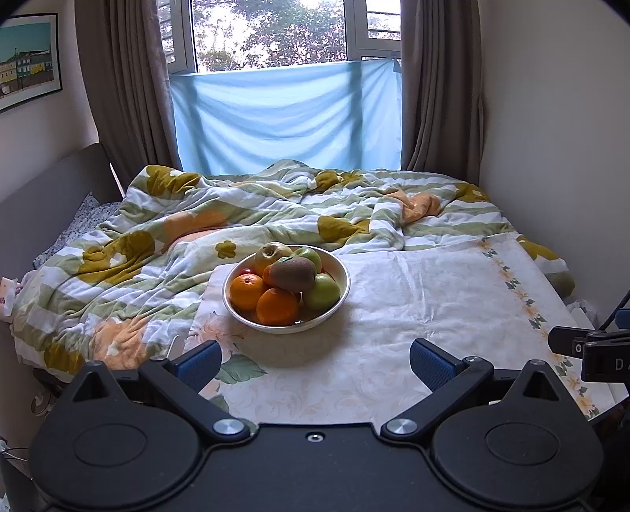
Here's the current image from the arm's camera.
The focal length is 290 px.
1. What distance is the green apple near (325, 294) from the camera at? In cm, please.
40.9 centimetres
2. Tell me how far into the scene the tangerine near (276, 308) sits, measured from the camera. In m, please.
0.387 metres
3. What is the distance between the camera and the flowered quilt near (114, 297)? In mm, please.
755 millimetres
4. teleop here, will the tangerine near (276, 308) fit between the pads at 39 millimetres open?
no
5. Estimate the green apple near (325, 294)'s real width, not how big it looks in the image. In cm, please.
5.3 centimetres
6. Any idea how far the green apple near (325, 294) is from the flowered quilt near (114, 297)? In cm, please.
72.5 centimetres
